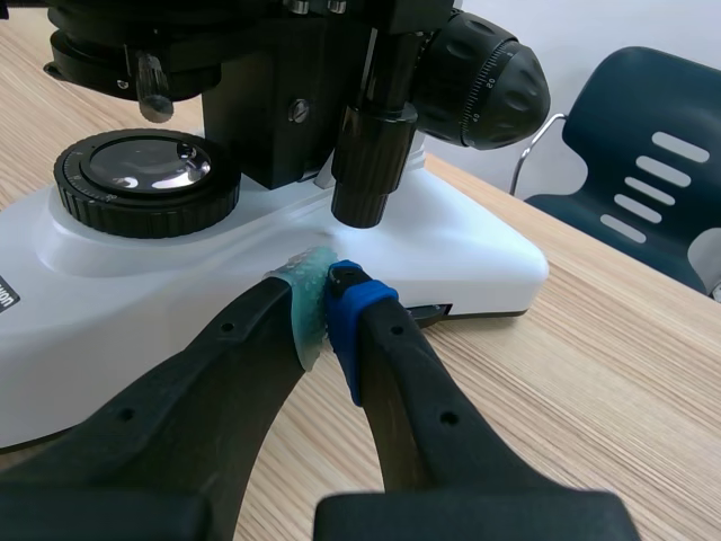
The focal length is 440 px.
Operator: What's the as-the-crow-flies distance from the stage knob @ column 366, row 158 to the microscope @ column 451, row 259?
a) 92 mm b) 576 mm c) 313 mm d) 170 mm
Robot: a
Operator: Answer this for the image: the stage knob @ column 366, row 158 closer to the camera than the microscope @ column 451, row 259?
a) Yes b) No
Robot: a
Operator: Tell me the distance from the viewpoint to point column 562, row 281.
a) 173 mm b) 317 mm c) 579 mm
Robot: b
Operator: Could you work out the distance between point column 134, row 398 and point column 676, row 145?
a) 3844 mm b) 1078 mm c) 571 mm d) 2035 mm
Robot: b
